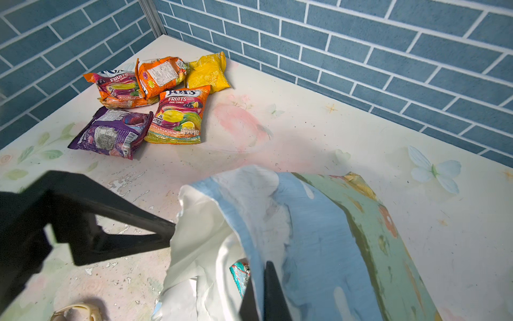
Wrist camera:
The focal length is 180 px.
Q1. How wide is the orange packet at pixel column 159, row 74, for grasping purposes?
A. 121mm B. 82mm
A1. B

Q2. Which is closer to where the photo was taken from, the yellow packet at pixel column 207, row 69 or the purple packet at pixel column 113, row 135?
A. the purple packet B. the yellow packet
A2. A

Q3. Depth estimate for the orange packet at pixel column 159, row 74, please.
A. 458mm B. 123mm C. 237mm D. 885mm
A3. A

